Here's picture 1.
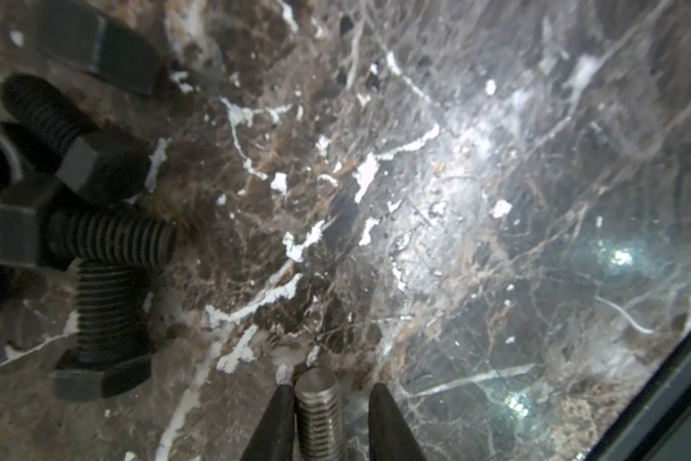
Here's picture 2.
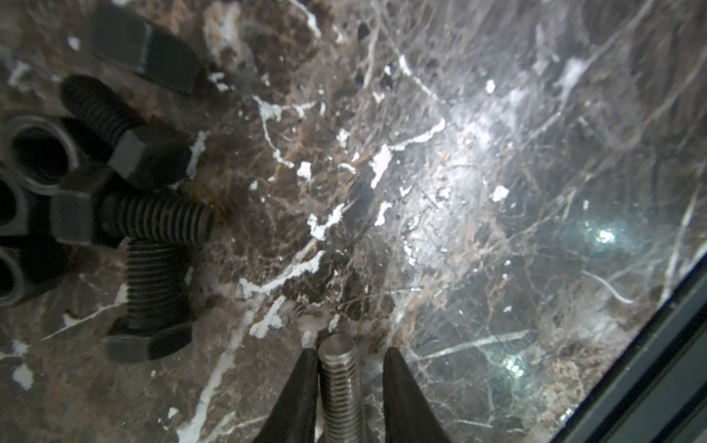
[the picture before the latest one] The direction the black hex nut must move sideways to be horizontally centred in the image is right.
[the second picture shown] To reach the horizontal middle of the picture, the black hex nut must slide right.
